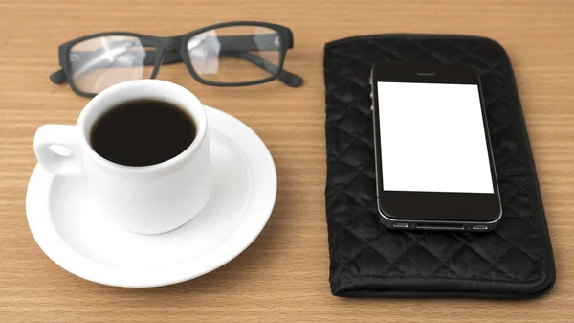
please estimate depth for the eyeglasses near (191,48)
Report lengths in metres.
Close to 0.59 m.
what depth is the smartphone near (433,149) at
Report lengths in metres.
Somewhere near 0.52 m.
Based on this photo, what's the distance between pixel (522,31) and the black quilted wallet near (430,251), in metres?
Just about 0.19 m.
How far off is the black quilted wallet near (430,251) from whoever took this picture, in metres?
It's 0.50 m away.
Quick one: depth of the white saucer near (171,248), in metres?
0.49 m or so.
